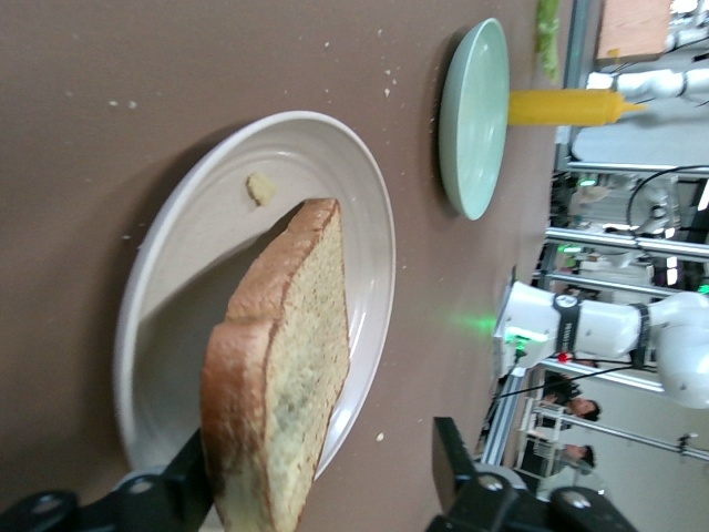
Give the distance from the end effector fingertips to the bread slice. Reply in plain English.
From the end effector fingertips to the bread slice it is 5.4cm.
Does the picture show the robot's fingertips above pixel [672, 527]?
Yes.
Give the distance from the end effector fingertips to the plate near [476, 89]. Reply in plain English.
From the end effector fingertips to the plate near [476, 89] it is 41.8cm.
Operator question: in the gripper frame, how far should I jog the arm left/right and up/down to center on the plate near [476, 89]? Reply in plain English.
To line the gripper up with the plate near [476, 89] in its own frame, it should move 13.8cm to the right and 23.1cm up.
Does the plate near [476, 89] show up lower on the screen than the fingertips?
No.
